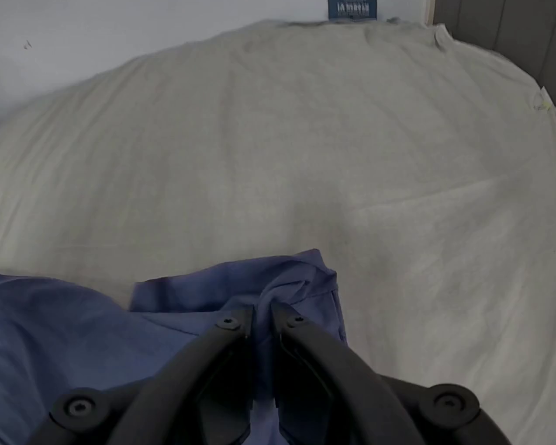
nearer of the spot at pixel <406, 150> and the spot at pixel <302, 27> ... the spot at pixel <406, 150>
d(the spot at pixel <406, 150>, the spot at pixel <88, 243>) ... 355 mm
which farther the spot at pixel <88, 243> or the spot at pixel <71, 61> ... the spot at pixel <71, 61>
depth to the spot at pixel <170, 222> ... 221 mm
estimated 3D distance, the spot at pixel <71, 61> to the spot at pixel <77, 226> ... 941 mm
depth reading for the spot at pixel <277, 183> ... 231 mm
camera range to the spot at pixel <77, 226> ... 229 mm
